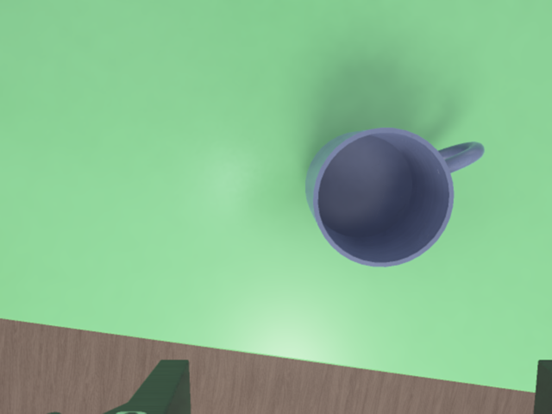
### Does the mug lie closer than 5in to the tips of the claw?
No.

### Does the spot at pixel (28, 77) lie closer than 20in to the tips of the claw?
Yes.

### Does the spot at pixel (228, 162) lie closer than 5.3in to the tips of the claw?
No.

